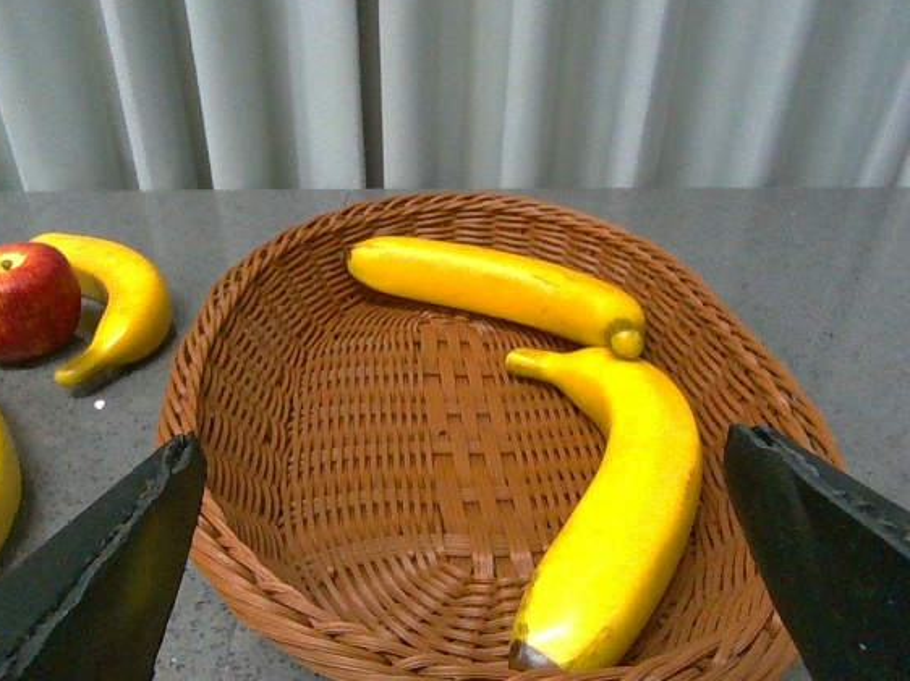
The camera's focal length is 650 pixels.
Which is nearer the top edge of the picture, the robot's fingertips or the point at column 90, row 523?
The robot's fingertips are closer to the top edge than the point at column 90, row 523.
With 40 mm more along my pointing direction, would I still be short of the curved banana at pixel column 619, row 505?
yes
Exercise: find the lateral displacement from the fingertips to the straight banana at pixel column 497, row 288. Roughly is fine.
Taken left-right from the claw, the straight banana at pixel column 497, row 288 is located 53 mm right.
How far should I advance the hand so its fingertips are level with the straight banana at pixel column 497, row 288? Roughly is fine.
The axial distance from the jaws to the straight banana at pixel column 497, row 288 is 257 mm.
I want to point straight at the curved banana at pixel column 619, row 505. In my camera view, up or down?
Per the wrist feed, pointing the jaws at the curved banana at pixel column 619, row 505 needs a move down.
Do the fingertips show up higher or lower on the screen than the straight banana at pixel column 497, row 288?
In the photo, the fingertips appear lower than the straight banana at pixel column 497, row 288.
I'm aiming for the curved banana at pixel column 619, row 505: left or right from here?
The side of the gripper that the curved banana at pixel column 619, row 505 is on is the right.
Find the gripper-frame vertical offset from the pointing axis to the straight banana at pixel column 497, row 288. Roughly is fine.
For the arm to point straight at the straight banana at pixel column 497, row 288, its up/down shift in the tool frame is 114 mm down.
